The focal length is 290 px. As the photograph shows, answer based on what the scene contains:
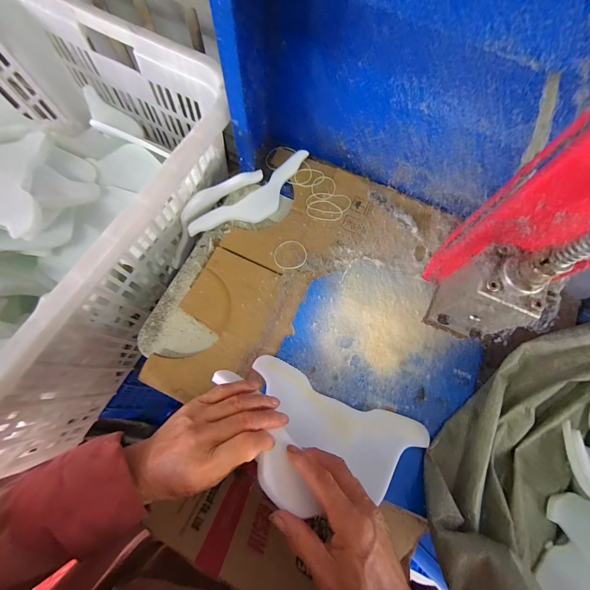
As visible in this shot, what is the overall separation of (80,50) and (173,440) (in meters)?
0.738

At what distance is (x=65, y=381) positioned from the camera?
502 mm

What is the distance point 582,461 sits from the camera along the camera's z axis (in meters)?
0.374

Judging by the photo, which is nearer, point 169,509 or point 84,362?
point 169,509

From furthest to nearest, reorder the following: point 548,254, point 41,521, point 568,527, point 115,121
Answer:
point 115,121, point 568,527, point 41,521, point 548,254

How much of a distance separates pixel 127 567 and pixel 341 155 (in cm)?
68.0

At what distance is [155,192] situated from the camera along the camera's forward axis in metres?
0.406

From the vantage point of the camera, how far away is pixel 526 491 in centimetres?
38.2

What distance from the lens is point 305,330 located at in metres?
0.463

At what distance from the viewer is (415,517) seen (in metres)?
0.406

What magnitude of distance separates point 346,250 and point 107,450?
423 mm

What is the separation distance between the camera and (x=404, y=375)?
44.6cm

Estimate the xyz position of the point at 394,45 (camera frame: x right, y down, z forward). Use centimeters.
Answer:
(12.4, -31.1, 36.3)

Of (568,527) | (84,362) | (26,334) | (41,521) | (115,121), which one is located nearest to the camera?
(41,521)

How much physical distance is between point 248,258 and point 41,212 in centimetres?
31.0

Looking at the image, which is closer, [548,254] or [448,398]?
[548,254]

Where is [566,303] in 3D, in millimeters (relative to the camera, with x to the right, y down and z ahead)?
(462, 15, 495)

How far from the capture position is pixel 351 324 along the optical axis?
0.465m

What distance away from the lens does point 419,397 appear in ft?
1.437

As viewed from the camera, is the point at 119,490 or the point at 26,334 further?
the point at 26,334

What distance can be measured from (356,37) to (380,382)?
469mm

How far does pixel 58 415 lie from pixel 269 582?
0.463 m

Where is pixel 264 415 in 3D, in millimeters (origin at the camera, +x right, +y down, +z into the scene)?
(-30, 121, 293)
